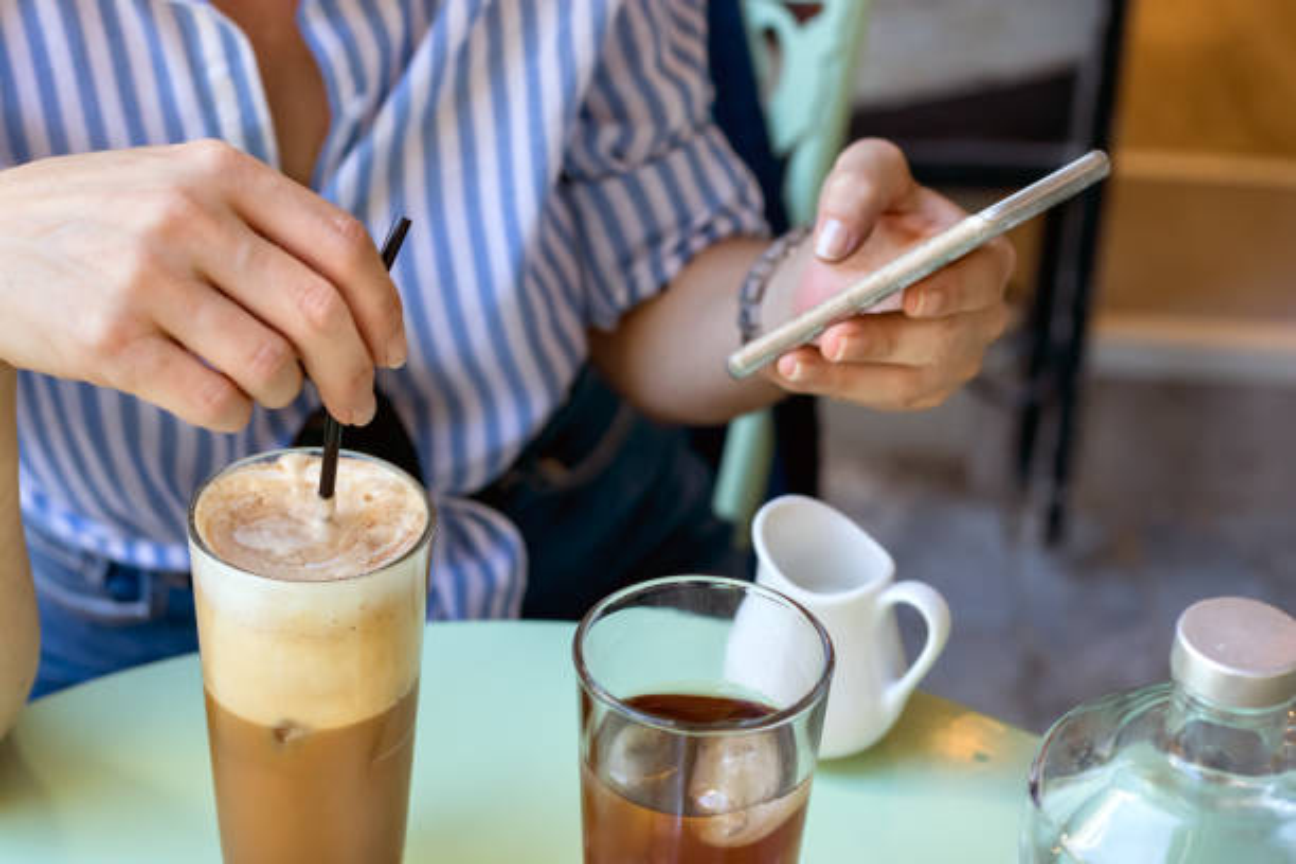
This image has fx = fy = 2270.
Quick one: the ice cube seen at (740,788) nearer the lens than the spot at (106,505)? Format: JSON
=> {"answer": true}
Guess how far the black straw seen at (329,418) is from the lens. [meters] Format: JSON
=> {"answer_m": 0.765}
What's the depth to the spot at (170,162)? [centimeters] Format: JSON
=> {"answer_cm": 77.1}
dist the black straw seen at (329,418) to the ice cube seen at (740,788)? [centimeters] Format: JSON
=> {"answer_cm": 18.7}
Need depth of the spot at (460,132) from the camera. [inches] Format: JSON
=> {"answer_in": 40.0}
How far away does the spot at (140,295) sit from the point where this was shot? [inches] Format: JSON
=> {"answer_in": 29.6}
